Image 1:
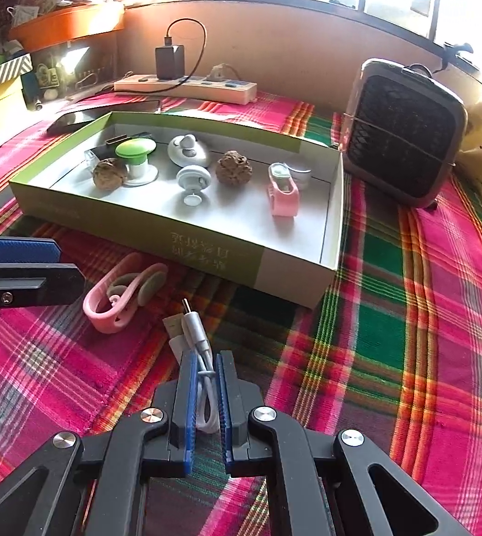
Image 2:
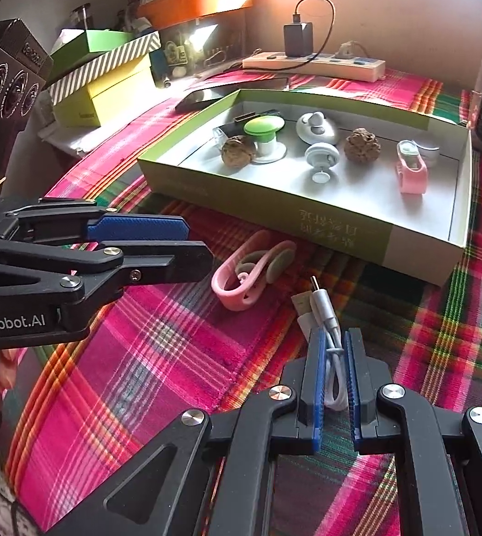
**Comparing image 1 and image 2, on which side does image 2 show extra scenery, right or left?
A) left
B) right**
A)

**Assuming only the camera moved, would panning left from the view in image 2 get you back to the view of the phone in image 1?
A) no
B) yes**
A)

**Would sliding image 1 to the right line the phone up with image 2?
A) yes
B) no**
A)

